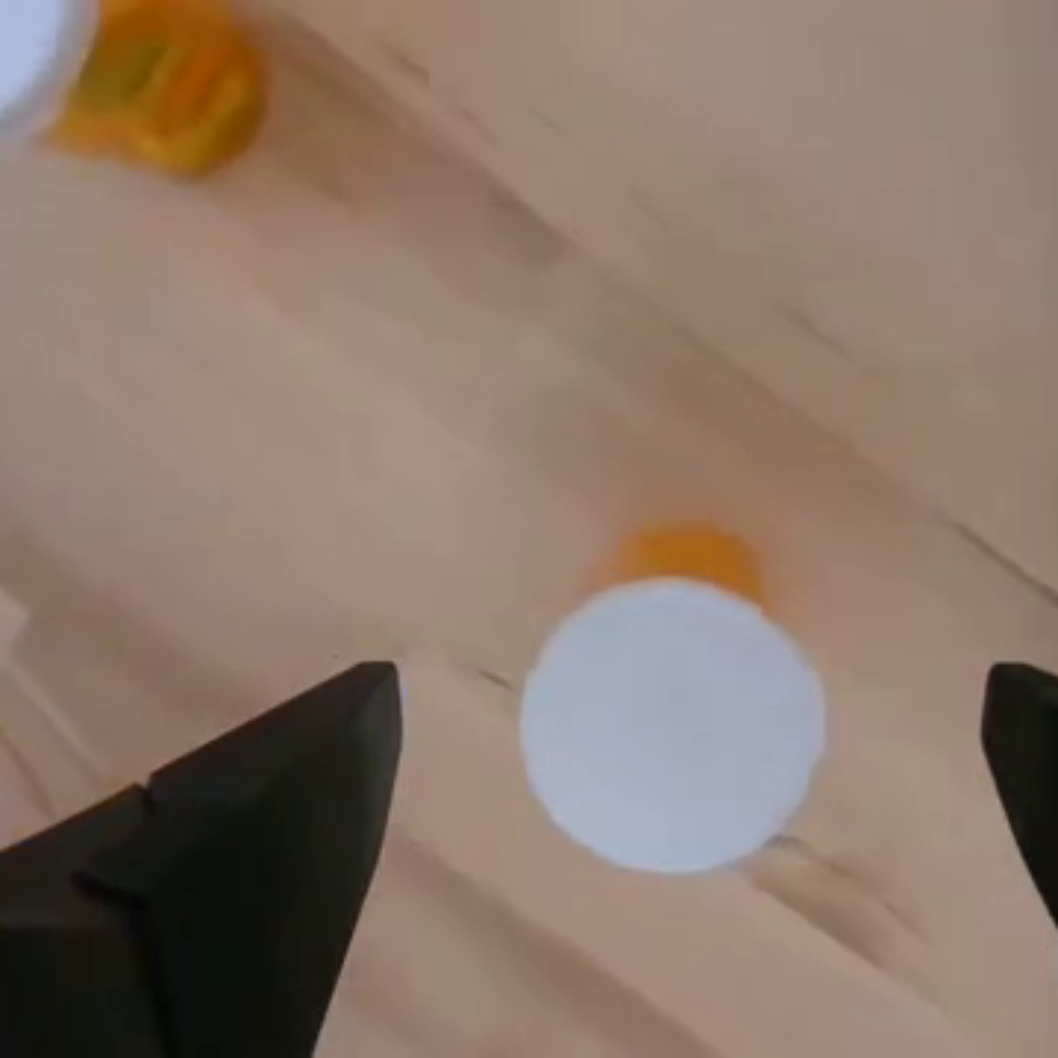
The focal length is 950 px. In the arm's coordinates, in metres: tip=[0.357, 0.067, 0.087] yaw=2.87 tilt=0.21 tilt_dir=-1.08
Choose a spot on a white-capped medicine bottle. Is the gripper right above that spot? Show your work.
White-capped medicine bottle: at (674, 721)
Where the gripper would land: (713, 625)
Offset right in the picture: about -0.005 m
Offset up in the picture: about -0.015 m
Picture right, in the arm's axes = (cos(yaw), sin(yaw)) = (cos(2.87), sin(2.87)) = (-0.963, 0.268)
Picture up, in the arm's axes = (-sin(yaw), cos(yaw)) = (-0.268, -0.963)
Move = offset right * picture right + offset up * picture up = -0.005 * (-0.963, 0.268) + (-0.015) * (-0.268, -0.963) = (0.009, 0.013) m
New position = tip + move = (0.357, 0.067) + (0.009, 0.013) = (0.366, 0.080) m
Distance to move = sqrt(0.009^2 + 0.013^2) = 0.016 m
Lined up (within 0.02 m)? 0.016 < 0.02, so yes
